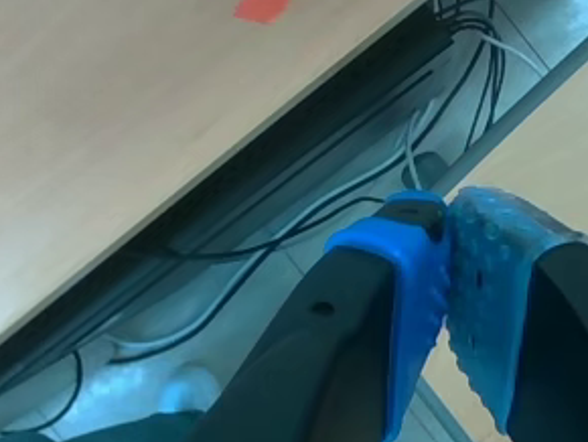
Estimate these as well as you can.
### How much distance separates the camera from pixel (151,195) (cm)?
That's 43.6 cm.

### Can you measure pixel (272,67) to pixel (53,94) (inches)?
approx 4.7 in

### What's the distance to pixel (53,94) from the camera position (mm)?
Somewhere near 440 mm.

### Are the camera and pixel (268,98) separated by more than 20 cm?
Yes

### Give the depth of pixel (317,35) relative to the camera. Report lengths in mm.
It's 413 mm away.

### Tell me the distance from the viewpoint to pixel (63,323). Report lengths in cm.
Depth: 65.3 cm.

